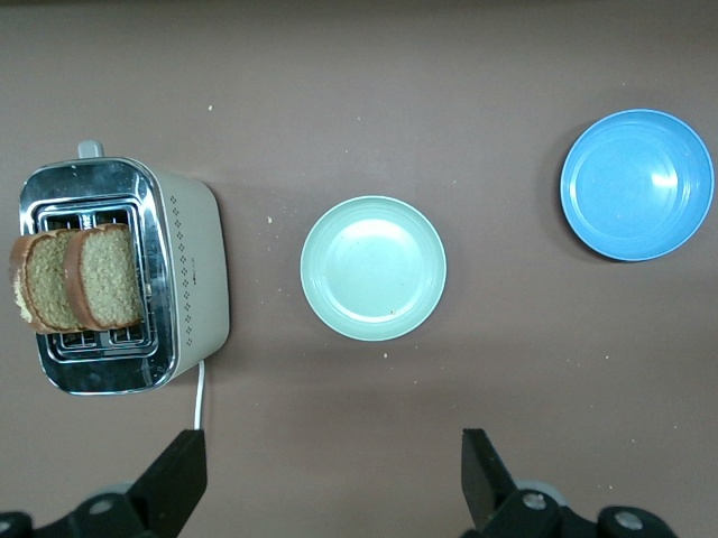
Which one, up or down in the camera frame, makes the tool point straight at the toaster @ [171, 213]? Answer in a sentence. The gripper should go up.
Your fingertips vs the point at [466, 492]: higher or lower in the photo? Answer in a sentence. In the photo, the fingertips appear higher than the point at [466, 492].
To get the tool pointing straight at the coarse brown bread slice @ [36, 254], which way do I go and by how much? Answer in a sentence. Move 303 mm to the left and 58 mm up.
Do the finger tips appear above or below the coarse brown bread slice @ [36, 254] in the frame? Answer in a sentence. In the frame, the finger tips are below the coarse brown bread slice @ [36, 254].
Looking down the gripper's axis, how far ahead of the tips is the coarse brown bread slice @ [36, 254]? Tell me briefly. Looks like 254 mm.
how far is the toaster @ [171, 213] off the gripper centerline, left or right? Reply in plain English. 195 mm to the left to line up with the toaster @ [171, 213].
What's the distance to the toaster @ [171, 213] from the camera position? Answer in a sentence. The depth is 463 mm.
